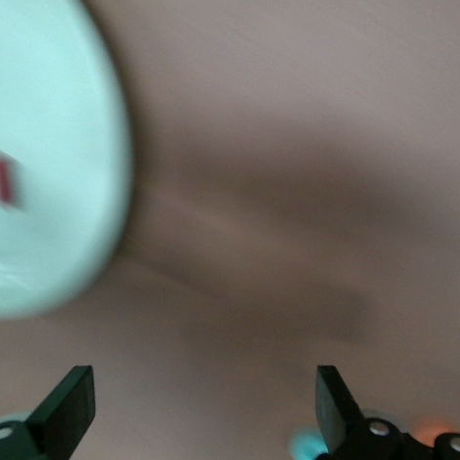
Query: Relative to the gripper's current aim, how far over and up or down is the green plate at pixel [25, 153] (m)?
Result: Left 0.097 m / up 0.100 m.
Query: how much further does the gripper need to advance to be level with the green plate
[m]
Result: 0.040 m.
